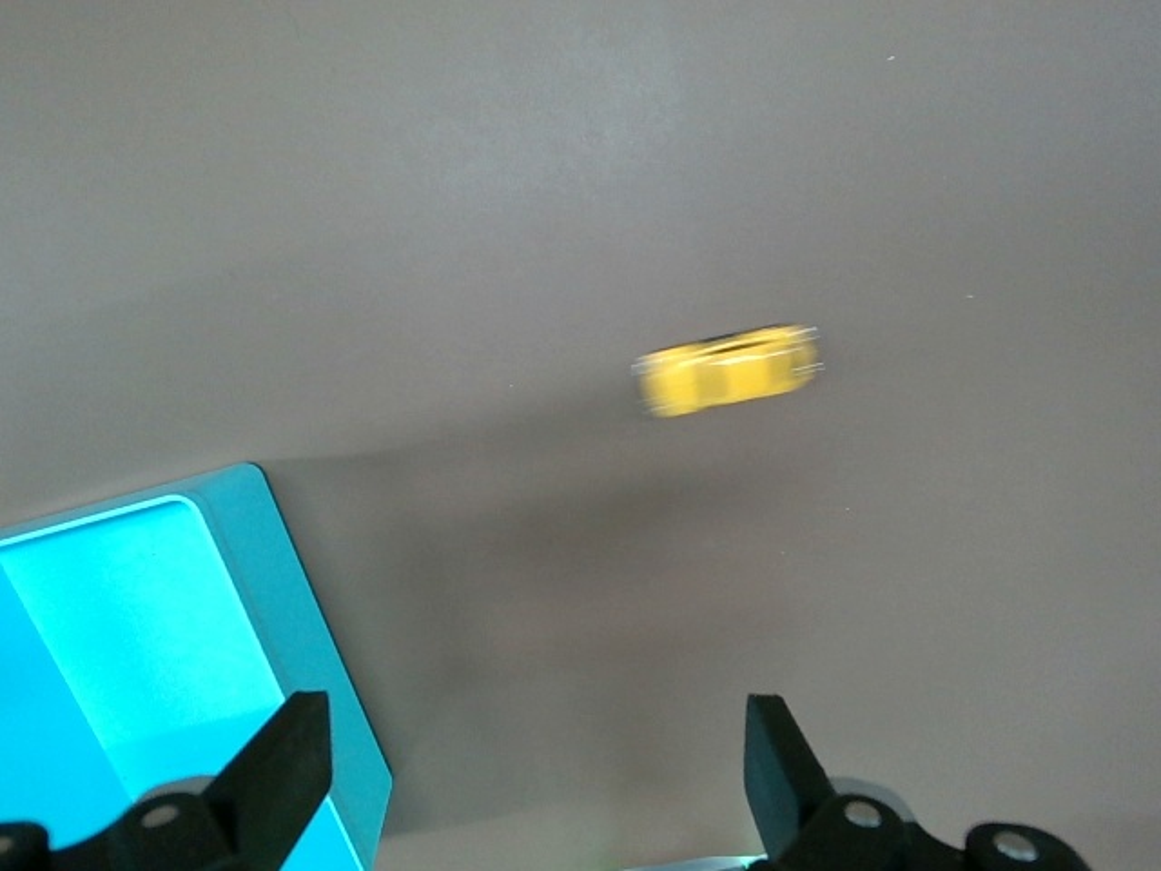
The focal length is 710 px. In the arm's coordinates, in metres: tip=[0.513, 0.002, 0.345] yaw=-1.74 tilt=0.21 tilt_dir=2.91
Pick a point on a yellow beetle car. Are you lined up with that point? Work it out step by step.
Yellow beetle car: pixel (722, 371)
Where the gripper would land: (576, 386)
Gap right in the picture ~ 0.104 m
Gap up in the picture ~ 0.009 m
Picture right, in the arm's axes = (cos(yaw), sin(yaw)) = (cos(-1.74), sin(-1.74)) = (-0.168, -0.986)
Picture up, in the arm's axes = (-sin(yaw), cos(yaw)) = (0.986, -0.168)
Move = gap right * picture right + gap up * picture up = 0.104 * (-0.168, -0.986) + 0.009 * (0.986, -0.168) = (-0.009, -0.104) m
New position = tip + move = (0.513, 0.002) + (-0.009, -0.104) = (0.504, -0.102) m
Distance to move = sqrt((-0.009)**2 + (-0.104)**2) = 0.104 m
Lined up (within 0.02 m)? 0.104 >= 0.02, so no
